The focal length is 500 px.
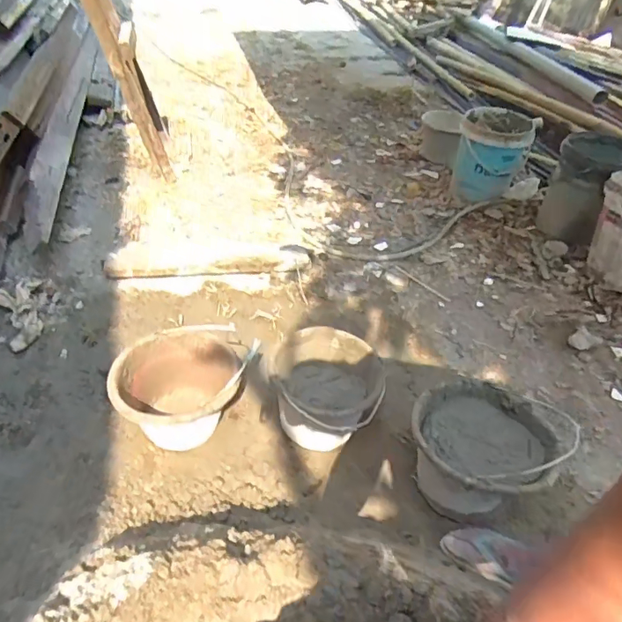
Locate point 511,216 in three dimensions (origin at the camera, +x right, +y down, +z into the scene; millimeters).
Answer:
(926, -438, 2303)

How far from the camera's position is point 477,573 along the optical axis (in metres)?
0.984

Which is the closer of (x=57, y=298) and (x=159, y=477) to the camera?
(x=159, y=477)

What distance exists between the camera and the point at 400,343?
1605 millimetres

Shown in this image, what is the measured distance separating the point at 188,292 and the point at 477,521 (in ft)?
3.928

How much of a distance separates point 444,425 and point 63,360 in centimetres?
109.7

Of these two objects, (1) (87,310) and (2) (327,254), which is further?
(2) (327,254)

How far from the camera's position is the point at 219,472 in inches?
47.41

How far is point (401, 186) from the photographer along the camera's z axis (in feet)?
8.396

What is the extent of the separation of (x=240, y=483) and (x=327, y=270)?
100.3 cm

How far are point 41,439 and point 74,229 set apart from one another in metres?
1.096

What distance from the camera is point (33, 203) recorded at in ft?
5.658

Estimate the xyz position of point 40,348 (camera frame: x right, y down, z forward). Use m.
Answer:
(-0.830, 0.115, 1.526)

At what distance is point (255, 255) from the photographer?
1.946 m

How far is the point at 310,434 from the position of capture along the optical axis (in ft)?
4.000

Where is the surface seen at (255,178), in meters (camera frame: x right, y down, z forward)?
(-0.292, -0.704, 2.645)

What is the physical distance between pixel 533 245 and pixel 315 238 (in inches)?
36.23

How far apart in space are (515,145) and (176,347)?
1686 millimetres

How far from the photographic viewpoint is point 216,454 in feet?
4.091

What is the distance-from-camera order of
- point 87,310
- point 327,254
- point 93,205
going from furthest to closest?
point 93,205
point 327,254
point 87,310

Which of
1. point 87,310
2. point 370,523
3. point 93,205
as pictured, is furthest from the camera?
point 93,205

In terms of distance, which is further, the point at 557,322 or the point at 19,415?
the point at 557,322

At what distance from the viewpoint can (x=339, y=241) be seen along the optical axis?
2.153 metres
